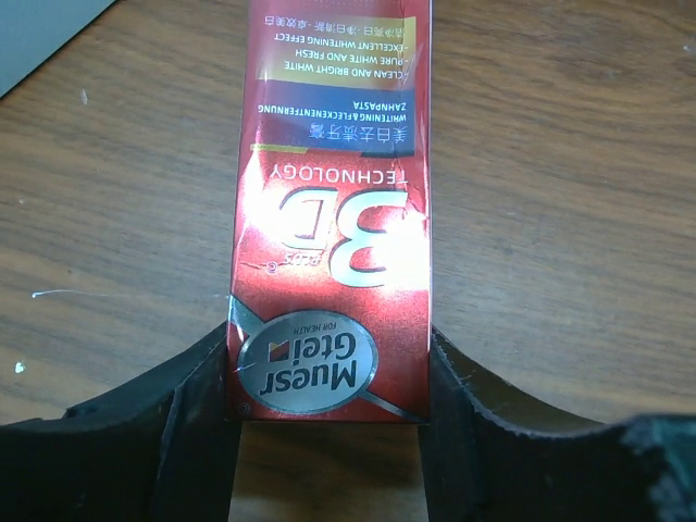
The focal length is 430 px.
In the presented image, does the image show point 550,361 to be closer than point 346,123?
No

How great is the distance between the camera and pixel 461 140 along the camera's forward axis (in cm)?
16.4

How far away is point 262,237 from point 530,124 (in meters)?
0.118

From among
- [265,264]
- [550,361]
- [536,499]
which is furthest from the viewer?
[550,361]

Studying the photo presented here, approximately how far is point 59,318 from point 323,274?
0.345 ft

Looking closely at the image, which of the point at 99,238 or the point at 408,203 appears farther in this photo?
the point at 99,238

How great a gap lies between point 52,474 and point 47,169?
0.529ft

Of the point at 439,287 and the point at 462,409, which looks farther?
the point at 439,287

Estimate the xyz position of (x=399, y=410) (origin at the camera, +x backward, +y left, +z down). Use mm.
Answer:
(-79, -8, 27)

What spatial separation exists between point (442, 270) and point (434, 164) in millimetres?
41

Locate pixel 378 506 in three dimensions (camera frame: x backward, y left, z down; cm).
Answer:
(-14.3, -0.8, 8.2)

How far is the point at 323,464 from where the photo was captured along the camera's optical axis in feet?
0.476

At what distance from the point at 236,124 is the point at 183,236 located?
48 millimetres

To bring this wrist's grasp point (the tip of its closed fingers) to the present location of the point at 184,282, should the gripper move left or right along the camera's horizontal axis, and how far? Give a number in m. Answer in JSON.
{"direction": "left", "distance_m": 0.054}

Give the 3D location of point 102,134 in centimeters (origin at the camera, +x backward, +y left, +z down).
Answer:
(-16.0, 9.6, -5.0)

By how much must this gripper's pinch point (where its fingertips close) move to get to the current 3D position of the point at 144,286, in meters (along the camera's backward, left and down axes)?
(-0.004, 0.068, -0.016)

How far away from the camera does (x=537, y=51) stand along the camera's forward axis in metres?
0.171

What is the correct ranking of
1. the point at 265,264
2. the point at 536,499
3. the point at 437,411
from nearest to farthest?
the point at 536,499, the point at 437,411, the point at 265,264

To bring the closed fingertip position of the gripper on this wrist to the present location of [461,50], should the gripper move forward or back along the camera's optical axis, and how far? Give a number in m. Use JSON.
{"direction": "forward", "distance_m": 0.022}

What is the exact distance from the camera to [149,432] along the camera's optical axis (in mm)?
61

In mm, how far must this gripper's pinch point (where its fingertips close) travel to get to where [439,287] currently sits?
43

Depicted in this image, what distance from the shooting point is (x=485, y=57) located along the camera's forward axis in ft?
0.558

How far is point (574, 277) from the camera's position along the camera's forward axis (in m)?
0.158

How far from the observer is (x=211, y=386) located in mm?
89

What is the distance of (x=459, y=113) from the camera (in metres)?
0.166

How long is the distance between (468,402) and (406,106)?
84 mm

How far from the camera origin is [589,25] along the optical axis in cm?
17.4
